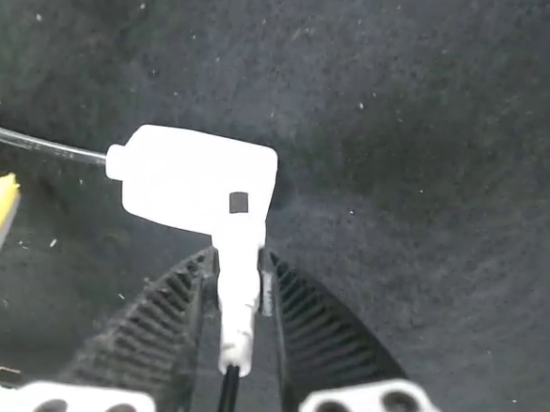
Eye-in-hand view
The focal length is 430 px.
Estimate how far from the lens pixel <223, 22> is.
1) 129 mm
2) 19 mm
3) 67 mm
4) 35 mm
1
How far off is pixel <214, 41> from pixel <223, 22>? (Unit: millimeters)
6 mm
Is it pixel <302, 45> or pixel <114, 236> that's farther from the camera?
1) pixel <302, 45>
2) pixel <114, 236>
2
